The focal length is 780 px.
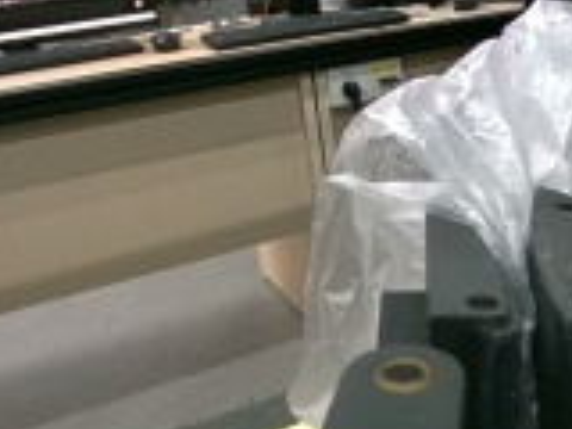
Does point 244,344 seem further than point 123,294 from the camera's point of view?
No

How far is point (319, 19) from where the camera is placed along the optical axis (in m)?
1.744

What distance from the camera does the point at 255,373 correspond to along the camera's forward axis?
1.956 metres

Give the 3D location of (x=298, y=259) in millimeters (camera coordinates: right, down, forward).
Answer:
(40, 115, 2028)

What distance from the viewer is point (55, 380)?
6.771 feet

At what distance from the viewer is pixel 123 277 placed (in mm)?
1666

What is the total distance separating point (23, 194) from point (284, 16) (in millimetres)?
770

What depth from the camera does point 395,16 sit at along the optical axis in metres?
1.669

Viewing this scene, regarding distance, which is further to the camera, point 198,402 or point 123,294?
point 123,294

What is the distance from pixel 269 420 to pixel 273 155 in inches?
23.19

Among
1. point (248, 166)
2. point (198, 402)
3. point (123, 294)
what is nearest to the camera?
point (248, 166)

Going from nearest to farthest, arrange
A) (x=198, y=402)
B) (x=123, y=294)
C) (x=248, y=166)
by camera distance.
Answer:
(x=248, y=166)
(x=198, y=402)
(x=123, y=294)

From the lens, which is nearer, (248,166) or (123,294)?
(248,166)

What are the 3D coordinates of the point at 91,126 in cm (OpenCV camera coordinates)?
(-35.2, -16.4, 153.7)

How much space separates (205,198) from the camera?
167.0 centimetres

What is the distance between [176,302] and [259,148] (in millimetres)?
838

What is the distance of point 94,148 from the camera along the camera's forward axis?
1556 mm

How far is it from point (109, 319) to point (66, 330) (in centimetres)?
11.2

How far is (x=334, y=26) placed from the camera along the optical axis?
1599 millimetres

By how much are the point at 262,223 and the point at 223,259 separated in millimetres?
889

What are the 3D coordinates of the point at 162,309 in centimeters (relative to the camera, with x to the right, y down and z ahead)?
(-33.7, 27.0, 233.0)

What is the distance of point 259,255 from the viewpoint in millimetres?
2577

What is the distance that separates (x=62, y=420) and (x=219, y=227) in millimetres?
602
